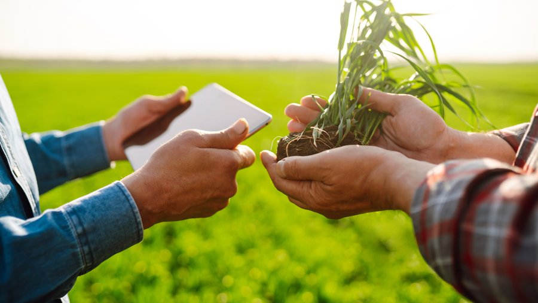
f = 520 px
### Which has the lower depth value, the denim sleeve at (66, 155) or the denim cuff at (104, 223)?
The denim cuff is nearer.

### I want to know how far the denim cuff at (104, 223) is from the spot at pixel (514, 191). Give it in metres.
Roughly 0.436m in a straight line.

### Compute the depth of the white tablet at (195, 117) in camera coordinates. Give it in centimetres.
88.6cm or so.

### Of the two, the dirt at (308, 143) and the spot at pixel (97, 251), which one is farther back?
My answer is the dirt at (308, 143).

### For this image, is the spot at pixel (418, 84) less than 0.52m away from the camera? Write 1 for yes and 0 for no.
0

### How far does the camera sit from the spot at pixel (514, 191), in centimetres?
44.1cm from the camera.

